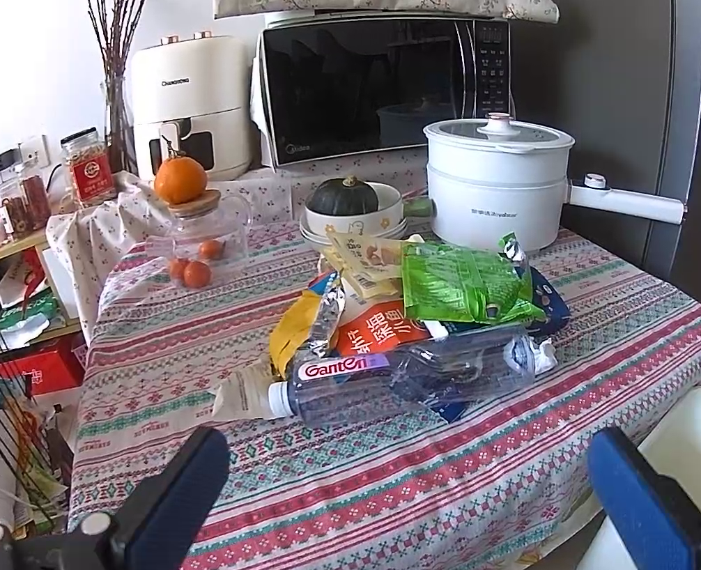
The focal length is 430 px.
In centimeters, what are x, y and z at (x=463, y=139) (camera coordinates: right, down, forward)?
(13.5, -18.2, 49.7)

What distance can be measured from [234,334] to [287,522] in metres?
0.27

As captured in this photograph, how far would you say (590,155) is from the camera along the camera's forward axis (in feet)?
2.49

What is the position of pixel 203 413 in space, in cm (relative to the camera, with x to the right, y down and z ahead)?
(-14.3, 12.0, 38.1)

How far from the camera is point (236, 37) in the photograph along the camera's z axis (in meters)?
0.67

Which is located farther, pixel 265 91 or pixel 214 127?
pixel 214 127

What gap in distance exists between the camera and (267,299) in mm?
544

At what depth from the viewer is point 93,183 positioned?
71.6cm

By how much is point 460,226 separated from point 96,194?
0.68 m

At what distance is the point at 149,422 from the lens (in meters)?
0.38

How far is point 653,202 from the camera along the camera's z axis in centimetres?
47.5

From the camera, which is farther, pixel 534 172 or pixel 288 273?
pixel 288 273

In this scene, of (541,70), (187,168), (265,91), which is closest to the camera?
(187,168)

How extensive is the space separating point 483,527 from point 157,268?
585 millimetres

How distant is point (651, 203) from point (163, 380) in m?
0.66

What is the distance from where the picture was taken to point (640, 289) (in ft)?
1.56

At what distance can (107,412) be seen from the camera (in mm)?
390

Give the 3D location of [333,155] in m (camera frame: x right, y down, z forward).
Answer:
(-0.031, -0.208, 0.671)

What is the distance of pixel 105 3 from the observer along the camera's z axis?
2.136 feet

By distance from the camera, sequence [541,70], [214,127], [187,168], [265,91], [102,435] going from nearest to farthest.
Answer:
[102,435] < [187,168] < [265,91] < [214,127] < [541,70]

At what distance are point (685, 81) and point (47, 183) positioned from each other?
118.0cm

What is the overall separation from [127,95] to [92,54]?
7.90 inches

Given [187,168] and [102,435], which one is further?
[187,168]
